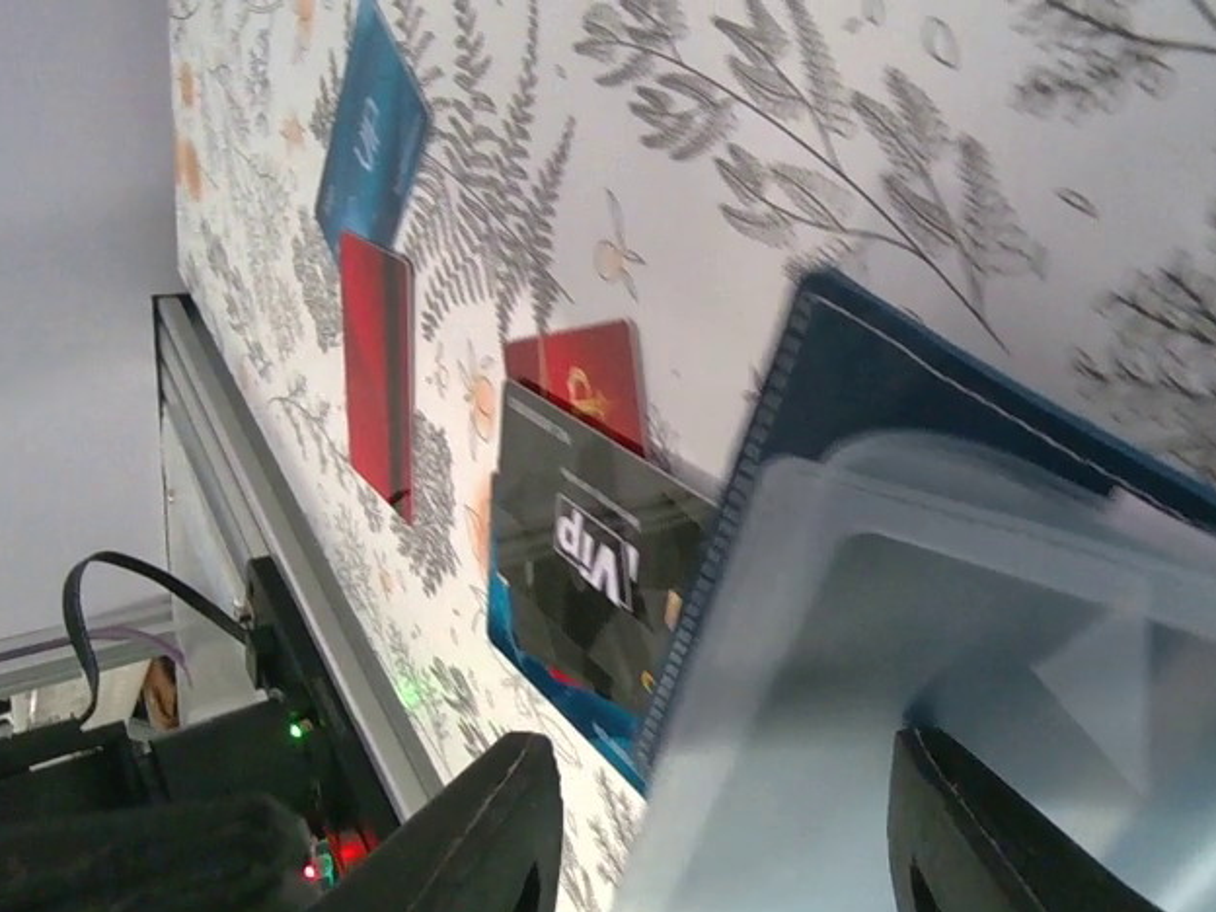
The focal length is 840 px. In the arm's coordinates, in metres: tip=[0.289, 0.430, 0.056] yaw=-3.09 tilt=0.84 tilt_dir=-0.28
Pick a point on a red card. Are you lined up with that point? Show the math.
Red card: at (573, 365)
Spot straight below the gripper: (777, 751)
Offset right in the image: about -0.097 m
Offset up in the image: about 0.040 m
Image right, in the arm's axes = (cos(yaw), sin(yaw)) = (cos(-3.09), sin(-3.09)) = (-0.999, -0.052)
Image up, in the arm's axes = (-sin(yaw), cos(yaw)) = (0.052, -0.999)
Move = offset right * image right + offset up * image up = -0.097 * (-0.999, -0.052) + 0.040 * (0.052, -0.999) = (0.099, -0.035) m
New position = tip + move = (0.289, 0.430) + (0.099, -0.035) = (0.388, 0.395) m
Distance to move = sqrt(0.099^2 + (-0.035)^2) = 0.105 m
Lined up (within 0.02 m)? 0.105 >= 0.02, so no
